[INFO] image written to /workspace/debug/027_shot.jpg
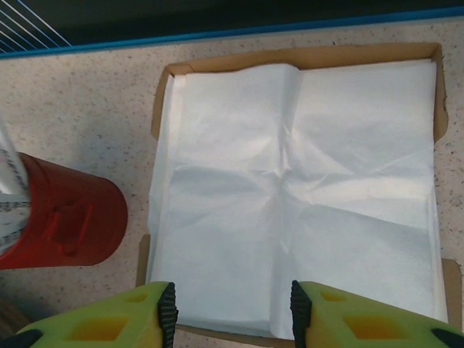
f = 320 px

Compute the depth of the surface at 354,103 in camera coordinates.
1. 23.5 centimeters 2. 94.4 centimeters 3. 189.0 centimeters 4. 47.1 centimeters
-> 1
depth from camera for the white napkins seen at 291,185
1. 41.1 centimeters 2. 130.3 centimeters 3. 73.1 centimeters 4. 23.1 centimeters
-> 4
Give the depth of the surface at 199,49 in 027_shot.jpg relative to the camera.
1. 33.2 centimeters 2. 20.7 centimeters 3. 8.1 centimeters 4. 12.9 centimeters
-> 1
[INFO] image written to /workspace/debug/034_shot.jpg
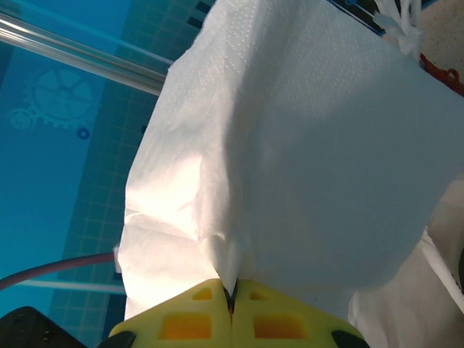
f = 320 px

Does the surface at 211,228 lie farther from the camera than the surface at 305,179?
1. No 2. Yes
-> 1
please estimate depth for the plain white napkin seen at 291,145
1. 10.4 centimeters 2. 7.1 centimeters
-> 1
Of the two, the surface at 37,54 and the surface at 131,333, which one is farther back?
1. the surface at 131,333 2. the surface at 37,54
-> 2
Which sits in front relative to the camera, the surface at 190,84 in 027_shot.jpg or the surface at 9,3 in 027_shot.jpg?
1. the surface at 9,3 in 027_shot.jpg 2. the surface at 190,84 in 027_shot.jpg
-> 2
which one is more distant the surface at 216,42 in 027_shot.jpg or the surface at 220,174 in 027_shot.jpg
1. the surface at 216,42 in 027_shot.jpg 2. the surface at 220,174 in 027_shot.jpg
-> 1
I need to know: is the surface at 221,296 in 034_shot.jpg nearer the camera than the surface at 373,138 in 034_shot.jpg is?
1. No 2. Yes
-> 2
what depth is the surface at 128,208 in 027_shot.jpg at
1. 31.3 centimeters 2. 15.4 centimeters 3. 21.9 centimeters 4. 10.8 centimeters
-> 1
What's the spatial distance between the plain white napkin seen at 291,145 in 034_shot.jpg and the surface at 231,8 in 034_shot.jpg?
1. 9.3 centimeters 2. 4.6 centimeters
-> 2
